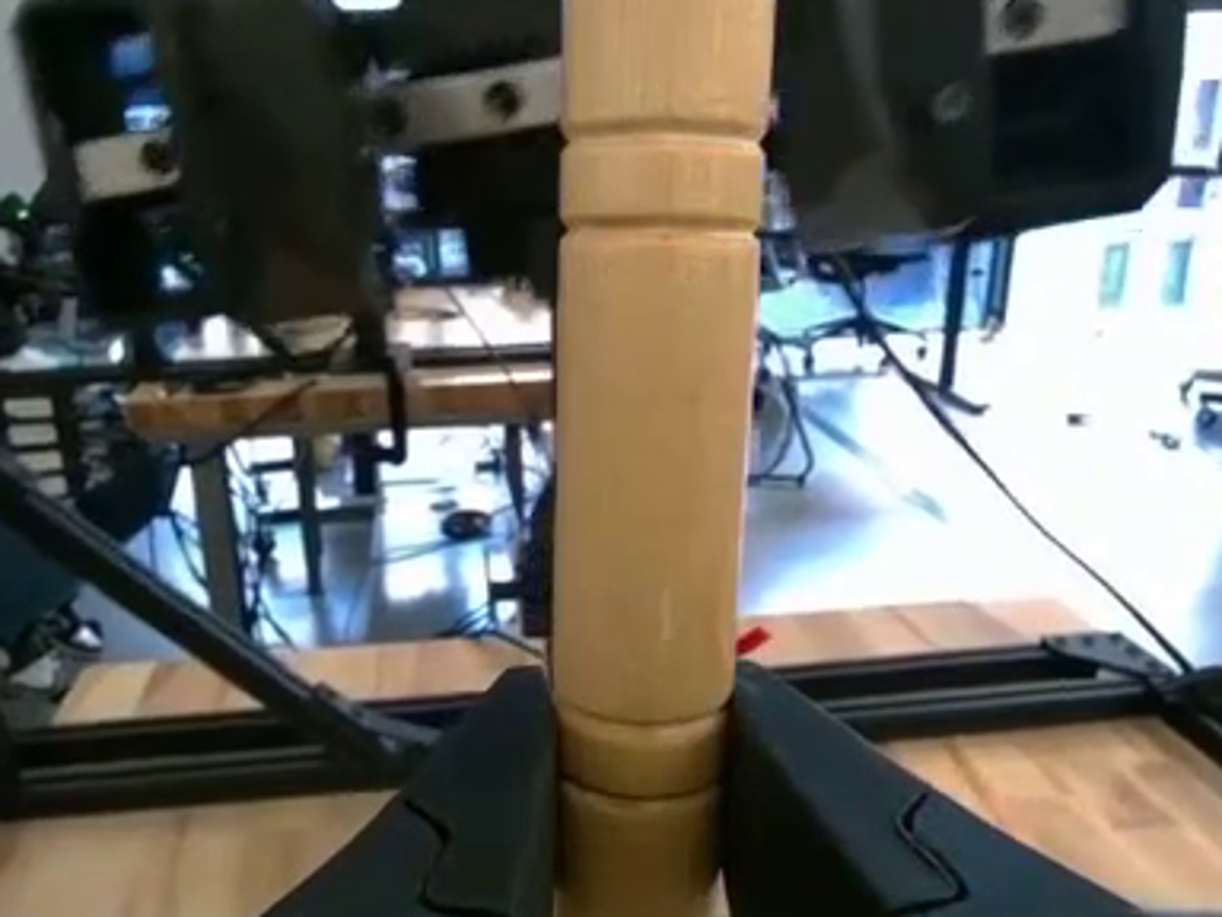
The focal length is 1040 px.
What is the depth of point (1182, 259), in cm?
450.4
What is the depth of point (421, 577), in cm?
265.4
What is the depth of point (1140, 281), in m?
4.65
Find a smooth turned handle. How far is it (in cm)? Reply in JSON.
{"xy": [660, 456], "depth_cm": 8.4}
